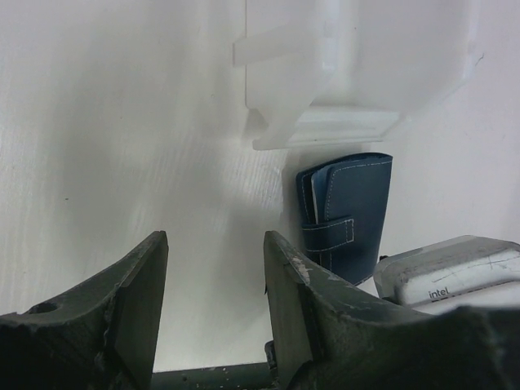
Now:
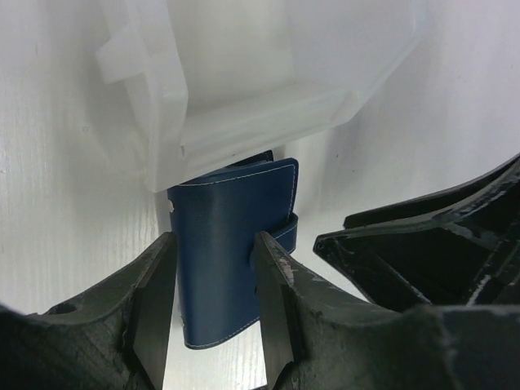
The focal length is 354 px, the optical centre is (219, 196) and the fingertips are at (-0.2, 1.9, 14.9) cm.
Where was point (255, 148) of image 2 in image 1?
[328, 140]
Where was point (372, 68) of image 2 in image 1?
[424, 99]
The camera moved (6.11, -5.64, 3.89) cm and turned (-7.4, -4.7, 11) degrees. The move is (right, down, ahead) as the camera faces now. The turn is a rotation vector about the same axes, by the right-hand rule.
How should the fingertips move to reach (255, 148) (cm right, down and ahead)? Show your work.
Match in image 1: (328, 140)
Lens distortion: small
Corrected for the turn = (328, 140) rotated by (7.4, 4.7, -11) degrees = (347, 66)
Parallax in x = 347 − 255 = 92 px
Pixels from centre = 347 − 219 = 128 px
Depth = (focal length × move right − pixels from centre × move ahead) ÷ parallax = (354 × 6.11 − 128 × 3.89) ÷ 92 = (2162.94 − 497.92) ÷ 92 = 1665.02 ÷ 92 = 18.1 cm
Right of the camera = (x − centre x) × depth ÷ focal length = (255 − 219) × 18.1 ÷ 354 = 1.8 cm
Down from the camera = (y − centre y) × depth ÷ focal length = (148 − 196) × 18.1 ÷ 354 = -2.5 cm
From the fingertips = (right, down, depth) − fingertips = (1.8, -2.5, 18.1) − (-0.2, 1.9, 14.9) = (2.0, -4.4, 3.2) cm
Between the fingers? no
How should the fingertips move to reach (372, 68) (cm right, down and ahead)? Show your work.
Match in image 1: (424, 99)
Lens distortion: small
Corrected for the turn = (424, 99) rotated by (7.4, 4.7, -11) degrees = (448, -4)
Parallax in x = 448 − 372 = 76 px
Pixels from centre = 448 − 219 = 229 px
Depth = (focal length × move right − pixels from centre × move ahead) ÷ parallax = (354 × 6.11 − 229 × 3.89) ÷ 76 = (2162.94 − 890.81) ÷ 76 = 1272.13 ÷ 76 = 16.7 cm
Right of the camera = (x − centre x) × depth ÷ focal length = (372 − 219) × 16.7 ÷ 354 = 7.2 cm
Down from the camera = (y − centre y) × depth ÷ focal length = (68 − 196) × 16.7 ÷ 354 = -6.0 cm
From the fingertips = (right, down, depth) − fingertips = (7.2, -6.0, 16.7) − (-0.2, 1.9, 14.9) = (7.4, -7.9, 1.8) cm
Between the fingers? no
